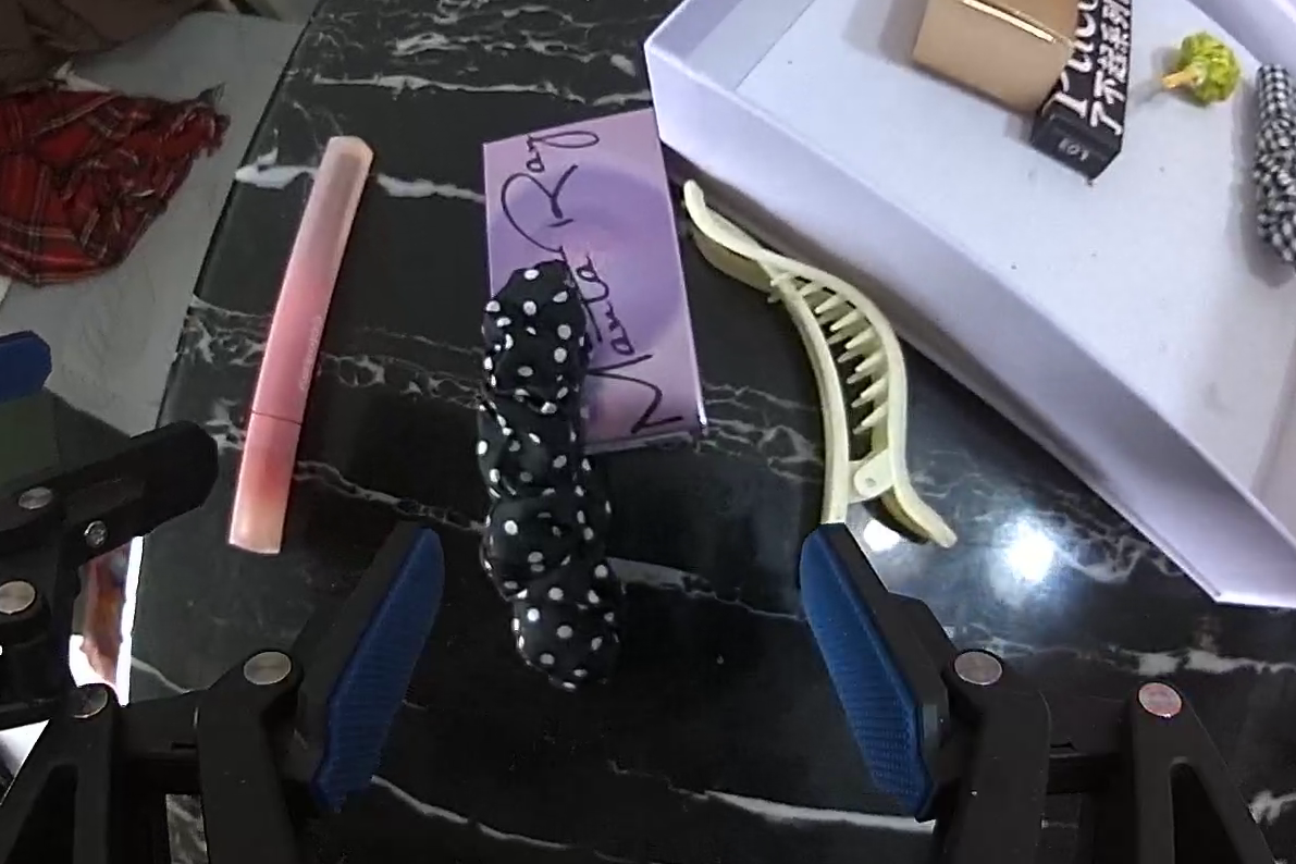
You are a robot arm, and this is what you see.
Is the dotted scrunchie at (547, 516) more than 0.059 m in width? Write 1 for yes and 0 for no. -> 0
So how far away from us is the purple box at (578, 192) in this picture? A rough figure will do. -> 0.17 m
